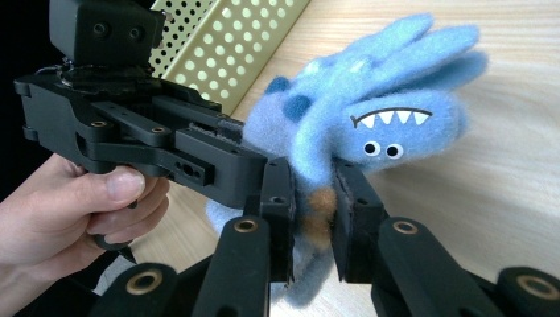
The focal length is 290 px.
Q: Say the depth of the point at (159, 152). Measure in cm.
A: About 11.7 cm
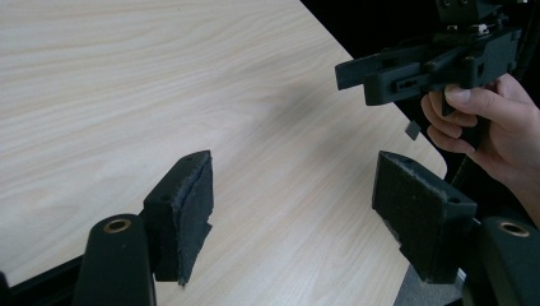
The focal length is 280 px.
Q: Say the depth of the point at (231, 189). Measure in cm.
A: About 24.2 cm
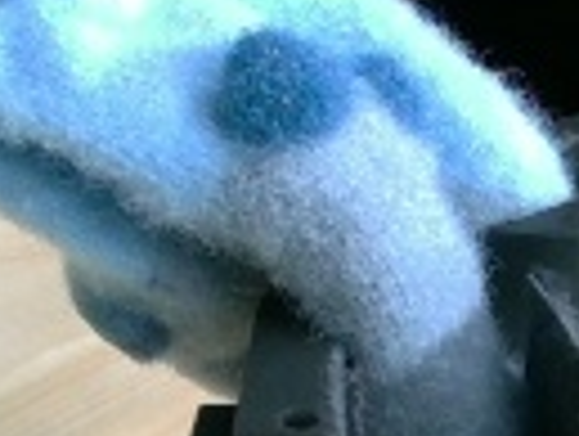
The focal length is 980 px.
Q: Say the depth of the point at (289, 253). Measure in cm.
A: About 8.4 cm
